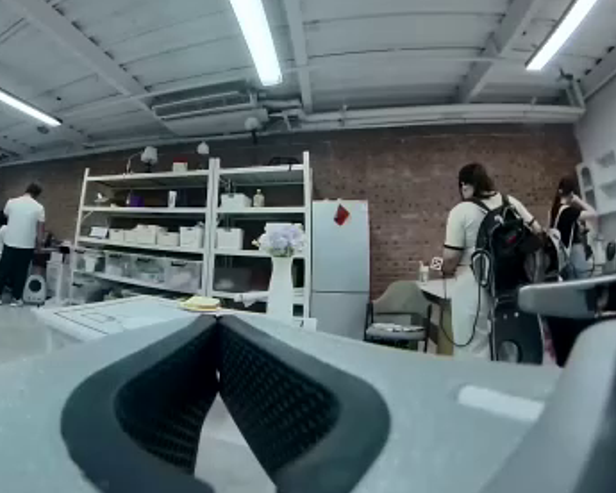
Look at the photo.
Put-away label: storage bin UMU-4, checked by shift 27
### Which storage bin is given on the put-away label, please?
UMU-4

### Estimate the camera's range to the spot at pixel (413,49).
226 cm.

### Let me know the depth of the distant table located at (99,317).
70 cm.

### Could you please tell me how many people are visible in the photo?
There are three people visible.

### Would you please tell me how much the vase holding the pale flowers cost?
I can't tell from the photo.

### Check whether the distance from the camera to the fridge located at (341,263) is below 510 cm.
Yes.

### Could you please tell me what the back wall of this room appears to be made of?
Reddish-brown brick

